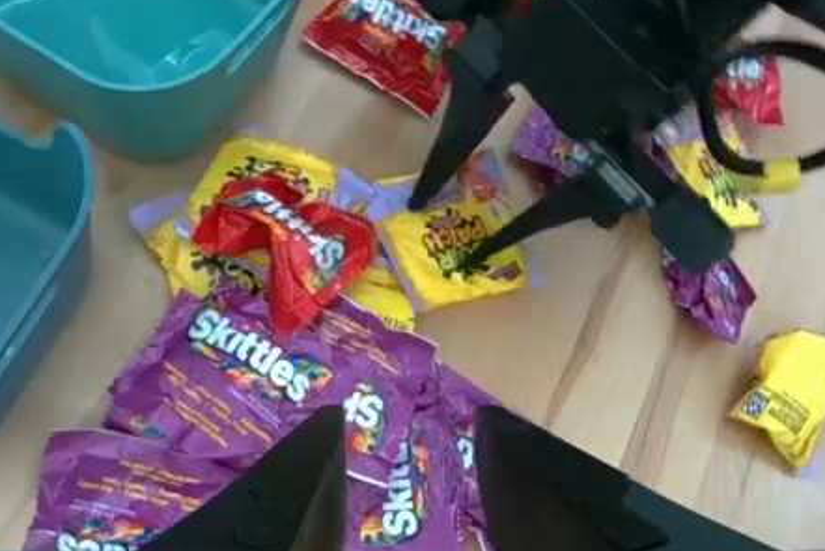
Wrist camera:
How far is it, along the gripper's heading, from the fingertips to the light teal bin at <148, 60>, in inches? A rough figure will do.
Approx. 9 in
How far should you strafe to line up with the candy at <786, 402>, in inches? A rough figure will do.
Right: 8 in
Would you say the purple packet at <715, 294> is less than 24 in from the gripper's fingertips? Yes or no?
Yes
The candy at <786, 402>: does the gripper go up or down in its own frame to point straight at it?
Down
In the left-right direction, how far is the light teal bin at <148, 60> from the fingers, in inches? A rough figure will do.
Left: 5 in
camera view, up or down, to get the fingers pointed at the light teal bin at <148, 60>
Up
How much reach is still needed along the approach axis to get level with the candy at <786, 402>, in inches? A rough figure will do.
Approx. 7 in
